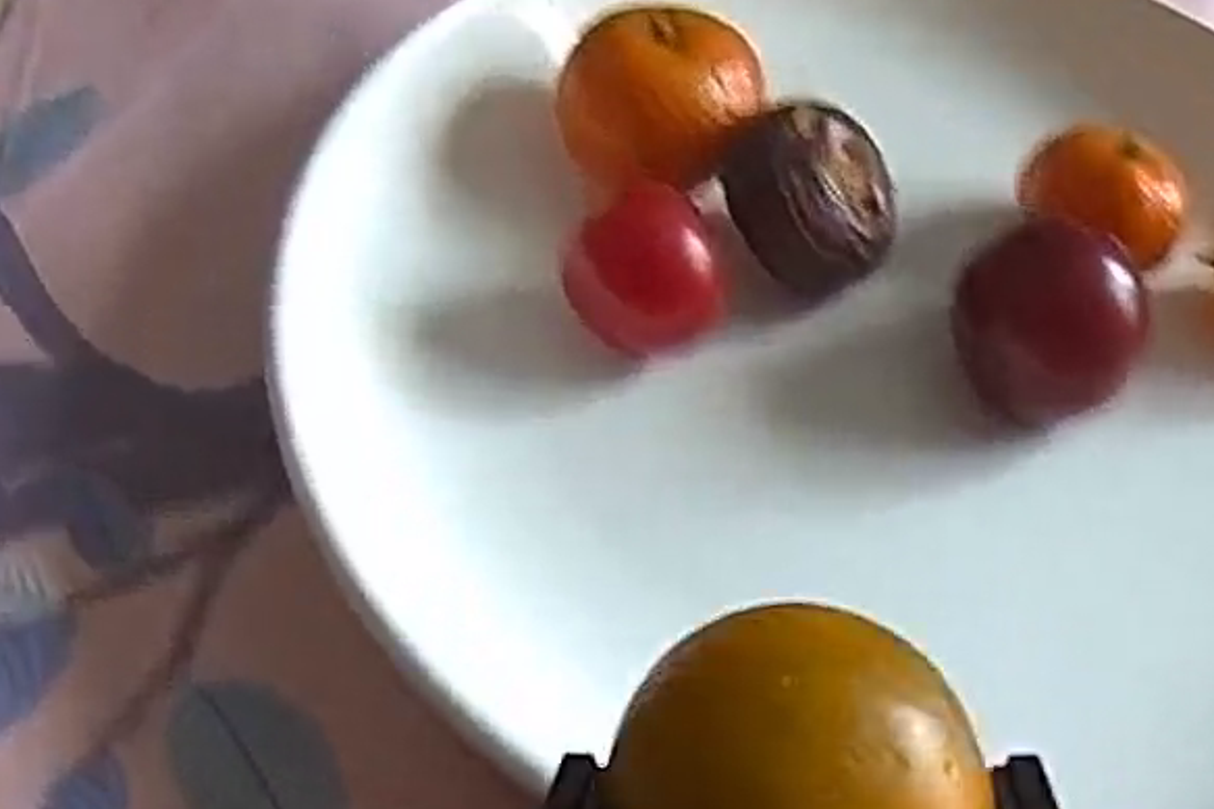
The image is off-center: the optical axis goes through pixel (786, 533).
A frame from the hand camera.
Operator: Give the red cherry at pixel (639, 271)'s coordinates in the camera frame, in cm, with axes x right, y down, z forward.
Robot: (-2.8, -3.4, 22.8)
